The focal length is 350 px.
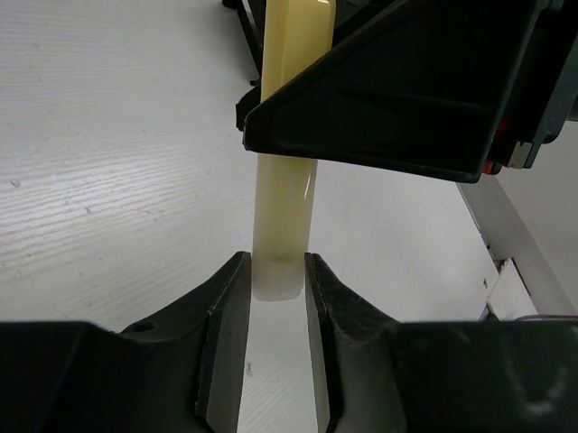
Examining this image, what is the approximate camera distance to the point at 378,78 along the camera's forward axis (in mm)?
109

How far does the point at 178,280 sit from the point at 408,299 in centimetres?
30.0

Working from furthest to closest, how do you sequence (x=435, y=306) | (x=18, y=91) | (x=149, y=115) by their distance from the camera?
(x=435, y=306) > (x=149, y=115) > (x=18, y=91)

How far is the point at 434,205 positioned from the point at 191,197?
1.410 ft

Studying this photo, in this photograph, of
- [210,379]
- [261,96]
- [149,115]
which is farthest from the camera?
[149,115]

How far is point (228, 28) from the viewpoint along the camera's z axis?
37.8 cm

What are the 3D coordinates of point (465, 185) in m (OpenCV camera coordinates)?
(0.366, -0.076, 0.738)

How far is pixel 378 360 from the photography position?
38 mm

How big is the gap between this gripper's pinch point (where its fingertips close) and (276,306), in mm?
168

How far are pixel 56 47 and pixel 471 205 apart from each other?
74.2 cm

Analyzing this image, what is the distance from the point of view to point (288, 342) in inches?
11.96

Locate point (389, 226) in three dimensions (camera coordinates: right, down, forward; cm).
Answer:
(13.0, 0.7, 46.6)

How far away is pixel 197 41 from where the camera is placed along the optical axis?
34.1 centimetres

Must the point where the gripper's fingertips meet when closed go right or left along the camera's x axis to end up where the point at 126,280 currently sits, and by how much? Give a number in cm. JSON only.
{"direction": "left", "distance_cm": 10.4}

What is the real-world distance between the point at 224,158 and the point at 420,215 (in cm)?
33.7

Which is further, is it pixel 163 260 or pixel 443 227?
pixel 443 227

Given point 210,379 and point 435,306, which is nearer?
point 210,379

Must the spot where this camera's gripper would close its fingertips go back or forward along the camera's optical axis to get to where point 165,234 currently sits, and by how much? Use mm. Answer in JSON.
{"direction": "forward", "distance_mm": 112}

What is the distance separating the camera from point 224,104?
1.114 feet

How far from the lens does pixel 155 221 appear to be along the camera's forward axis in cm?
25.9

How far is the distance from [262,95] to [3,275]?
178mm

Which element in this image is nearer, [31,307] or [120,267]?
[31,307]

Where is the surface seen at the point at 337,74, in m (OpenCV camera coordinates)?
(0.014, -0.045, 0.109)

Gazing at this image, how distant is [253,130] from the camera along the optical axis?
0.368 ft

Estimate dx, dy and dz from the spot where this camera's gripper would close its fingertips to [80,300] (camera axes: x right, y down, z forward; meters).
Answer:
(-0.122, 0.032, 0.063)

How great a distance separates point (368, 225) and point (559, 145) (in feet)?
1.50

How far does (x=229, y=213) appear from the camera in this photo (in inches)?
12.01
